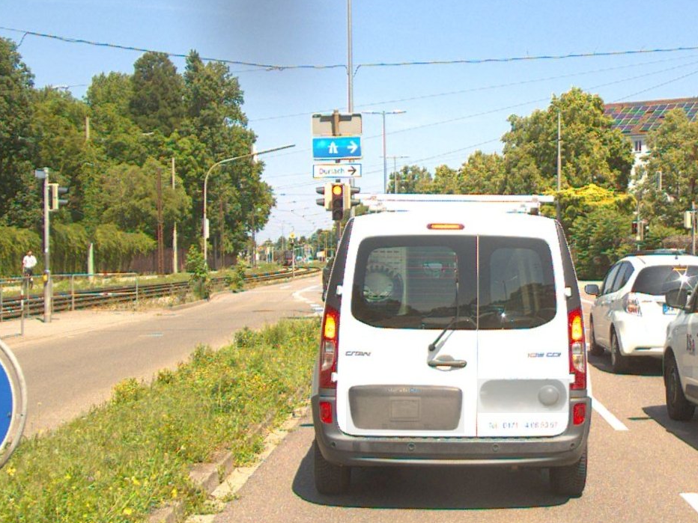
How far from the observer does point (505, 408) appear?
23.7ft

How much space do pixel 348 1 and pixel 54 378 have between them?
1773cm

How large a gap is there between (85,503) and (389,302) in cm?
251

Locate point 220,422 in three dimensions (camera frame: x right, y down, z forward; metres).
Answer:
(-0.98, 1.18, 9.45)

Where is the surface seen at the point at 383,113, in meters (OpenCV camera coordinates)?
(1.85, -7.39, 63.52)

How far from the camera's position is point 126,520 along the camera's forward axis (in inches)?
240

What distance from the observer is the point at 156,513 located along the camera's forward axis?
21.3 feet

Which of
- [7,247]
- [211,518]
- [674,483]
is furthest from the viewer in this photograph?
[7,247]

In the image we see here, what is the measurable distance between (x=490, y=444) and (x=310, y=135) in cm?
2240

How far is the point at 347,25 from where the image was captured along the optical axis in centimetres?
3135

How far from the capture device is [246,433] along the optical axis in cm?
946

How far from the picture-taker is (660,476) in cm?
826

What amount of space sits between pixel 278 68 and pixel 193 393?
21.2 meters

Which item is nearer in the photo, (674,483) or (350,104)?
(674,483)

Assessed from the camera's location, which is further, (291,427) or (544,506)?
(291,427)

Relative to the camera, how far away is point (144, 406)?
10.5 metres

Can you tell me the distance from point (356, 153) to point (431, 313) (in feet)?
67.1

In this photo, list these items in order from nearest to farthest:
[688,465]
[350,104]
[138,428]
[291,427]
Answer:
[688,465], [138,428], [291,427], [350,104]

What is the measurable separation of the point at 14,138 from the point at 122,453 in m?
68.7

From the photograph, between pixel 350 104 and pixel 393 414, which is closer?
pixel 393 414

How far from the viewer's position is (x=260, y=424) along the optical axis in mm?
10146

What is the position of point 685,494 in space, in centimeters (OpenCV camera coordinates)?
(217, 144, 765)

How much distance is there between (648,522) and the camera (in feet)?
22.6
